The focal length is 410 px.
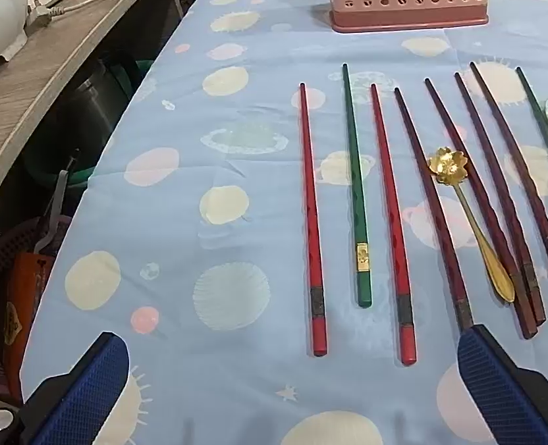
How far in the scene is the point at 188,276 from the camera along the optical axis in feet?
0.835

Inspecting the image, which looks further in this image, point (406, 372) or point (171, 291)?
point (171, 291)

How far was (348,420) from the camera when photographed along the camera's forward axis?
0.611 ft

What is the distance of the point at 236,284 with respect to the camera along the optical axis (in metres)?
0.245

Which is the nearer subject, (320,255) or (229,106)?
(320,255)

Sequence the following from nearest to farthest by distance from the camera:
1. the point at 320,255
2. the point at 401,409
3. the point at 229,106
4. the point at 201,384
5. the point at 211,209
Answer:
the point at 401,409 → the point at 201,384 → the point at 320,255 → the point at 211,209 → the point at 229,106

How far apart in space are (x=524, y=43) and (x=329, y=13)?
230mm

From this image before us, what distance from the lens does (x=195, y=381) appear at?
0.212 metres

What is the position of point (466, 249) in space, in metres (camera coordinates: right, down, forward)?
(0.118, 0.017, 0.230)

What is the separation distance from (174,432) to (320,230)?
0.498ft

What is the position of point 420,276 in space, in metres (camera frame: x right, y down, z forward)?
(0.086, 0.032, 0.226)

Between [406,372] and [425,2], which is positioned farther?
[425,2]

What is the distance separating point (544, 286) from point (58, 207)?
59.5 centimetres

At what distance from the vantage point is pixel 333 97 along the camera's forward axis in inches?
13.20

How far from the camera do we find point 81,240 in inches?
11.42

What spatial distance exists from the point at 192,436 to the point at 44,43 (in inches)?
17.71

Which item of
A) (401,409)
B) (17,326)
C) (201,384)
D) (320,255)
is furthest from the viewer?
(17,326)

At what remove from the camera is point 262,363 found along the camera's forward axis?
0.213 metres

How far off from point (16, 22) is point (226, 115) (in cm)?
30.9

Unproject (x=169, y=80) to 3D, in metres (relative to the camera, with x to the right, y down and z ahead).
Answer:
(-0.111, -0.149, 0.399)

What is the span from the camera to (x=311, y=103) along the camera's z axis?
0.335 metres

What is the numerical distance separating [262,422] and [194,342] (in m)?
0.062

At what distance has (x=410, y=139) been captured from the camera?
11.42 inches
